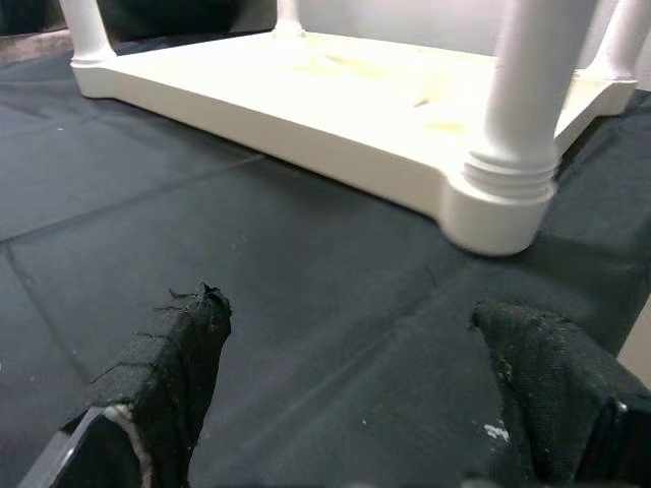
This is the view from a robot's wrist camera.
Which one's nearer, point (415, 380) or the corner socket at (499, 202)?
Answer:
Looks like point (415, 380).
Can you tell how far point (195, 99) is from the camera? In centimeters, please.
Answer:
Maybe 37 cm.
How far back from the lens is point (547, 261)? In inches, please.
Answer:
I'd say 8 in.
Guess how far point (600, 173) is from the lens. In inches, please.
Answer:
Somewhere near 12 in.
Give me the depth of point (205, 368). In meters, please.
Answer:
Somewhere near 0.09 m.
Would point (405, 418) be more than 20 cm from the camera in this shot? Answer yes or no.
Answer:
no
